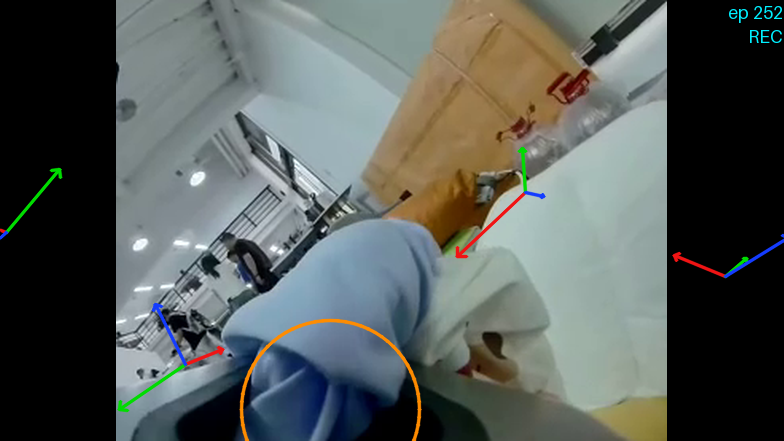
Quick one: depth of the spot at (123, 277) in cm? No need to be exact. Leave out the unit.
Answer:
258
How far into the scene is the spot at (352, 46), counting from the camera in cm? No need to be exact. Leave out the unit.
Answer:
156
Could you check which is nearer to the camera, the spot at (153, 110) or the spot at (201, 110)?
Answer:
spot at (153, 110)
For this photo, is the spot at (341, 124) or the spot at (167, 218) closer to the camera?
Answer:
spot at (341, 124)
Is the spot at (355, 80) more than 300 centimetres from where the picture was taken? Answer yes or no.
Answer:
no
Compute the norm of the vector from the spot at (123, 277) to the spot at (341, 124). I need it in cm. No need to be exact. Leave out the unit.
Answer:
502
